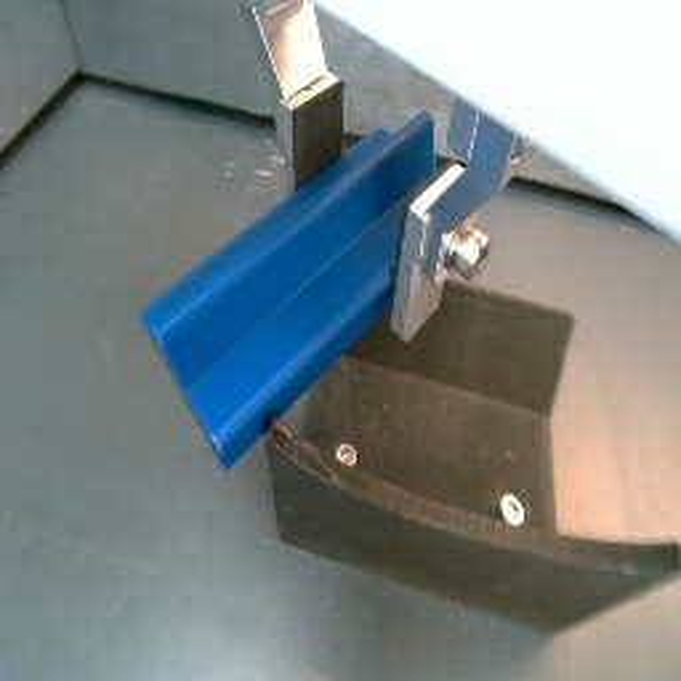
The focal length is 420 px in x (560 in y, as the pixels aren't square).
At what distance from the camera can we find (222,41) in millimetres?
318

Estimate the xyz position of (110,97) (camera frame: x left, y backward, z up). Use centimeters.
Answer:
(18.1, -33.7, 15.1)

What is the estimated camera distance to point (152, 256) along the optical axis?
259 millimetres

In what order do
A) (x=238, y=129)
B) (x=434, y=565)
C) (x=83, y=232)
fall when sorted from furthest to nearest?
(x=238, y=129)
(x=83, y=232)
(x=434, y=565)

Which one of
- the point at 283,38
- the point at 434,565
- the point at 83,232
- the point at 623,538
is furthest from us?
the point at 83,232

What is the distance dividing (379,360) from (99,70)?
0.985 ft

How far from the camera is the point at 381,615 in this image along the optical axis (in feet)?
0.565

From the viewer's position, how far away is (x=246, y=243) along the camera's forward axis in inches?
4.88

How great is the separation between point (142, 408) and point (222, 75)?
0.212 meters

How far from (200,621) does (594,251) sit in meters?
0.289

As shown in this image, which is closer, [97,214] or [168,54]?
[97,214]

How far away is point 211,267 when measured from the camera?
0.391ft

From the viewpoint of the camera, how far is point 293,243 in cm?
12.7

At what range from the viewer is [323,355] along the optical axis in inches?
5.12

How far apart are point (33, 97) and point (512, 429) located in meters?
0.370

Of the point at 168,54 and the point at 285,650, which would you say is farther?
the point at 168,54

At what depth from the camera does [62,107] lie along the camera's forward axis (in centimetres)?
32.7

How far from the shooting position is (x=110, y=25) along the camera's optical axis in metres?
0.331

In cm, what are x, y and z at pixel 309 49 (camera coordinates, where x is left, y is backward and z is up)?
(0.8, -13.9, 7.4)

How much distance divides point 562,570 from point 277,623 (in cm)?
10.7

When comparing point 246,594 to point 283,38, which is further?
point 246,594

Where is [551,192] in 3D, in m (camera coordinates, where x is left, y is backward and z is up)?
(-0.162, -0.306, 0.084)

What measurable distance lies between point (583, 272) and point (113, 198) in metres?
0.316
